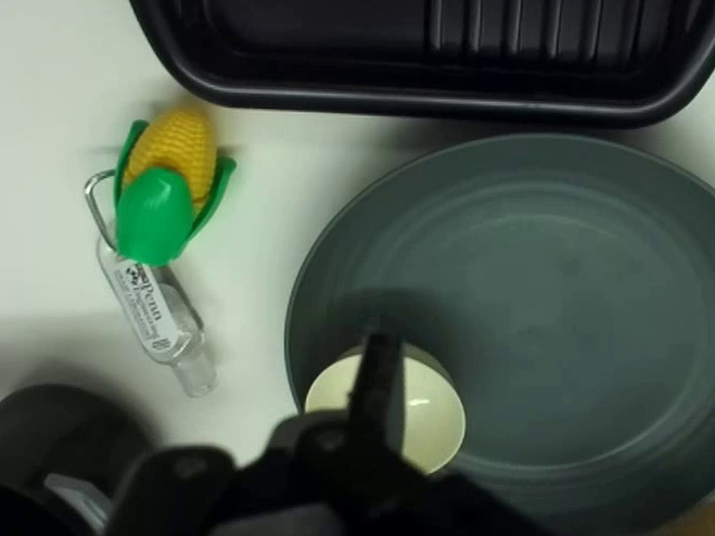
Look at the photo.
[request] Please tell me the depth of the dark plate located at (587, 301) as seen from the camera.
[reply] Maybe 40.5 centimetres.
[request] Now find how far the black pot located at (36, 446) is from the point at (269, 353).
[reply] I'd say 12.3 centimetres.
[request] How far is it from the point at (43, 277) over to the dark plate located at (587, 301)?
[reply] Just about 29.2 centimetres.
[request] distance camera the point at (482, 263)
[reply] The camera is 40.5 centimetres from the point at (482, 263).
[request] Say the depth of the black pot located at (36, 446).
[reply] Depth: 42.6 centimetres.
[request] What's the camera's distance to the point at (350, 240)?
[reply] It's about 40.2 centimetres away.
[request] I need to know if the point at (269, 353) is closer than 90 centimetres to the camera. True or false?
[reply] true
